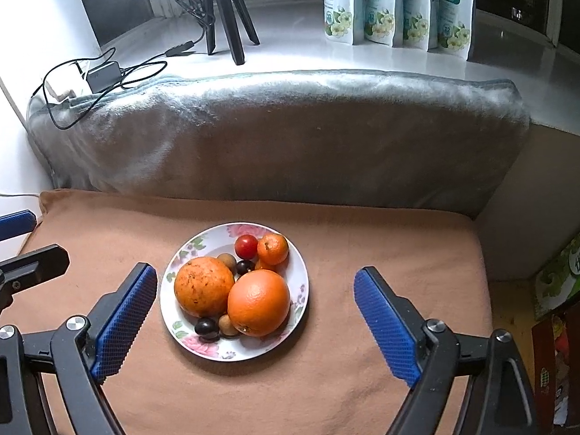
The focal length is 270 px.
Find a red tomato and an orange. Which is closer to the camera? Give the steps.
Red tomato: pixel (245, 246), depth ≈ 32.0 cm
Orange: pixel (260, 300), depth ≈ 23.9 cm
Compare the depths: 23.9 < 32.0
Closer: orange
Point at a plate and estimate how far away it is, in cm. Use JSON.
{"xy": [216, 241], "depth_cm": 35.4}
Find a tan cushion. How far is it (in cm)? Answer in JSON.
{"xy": [307, 410], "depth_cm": 21.0}
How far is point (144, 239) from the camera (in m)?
0.405
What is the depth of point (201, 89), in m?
0.290
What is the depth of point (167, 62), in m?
0.417
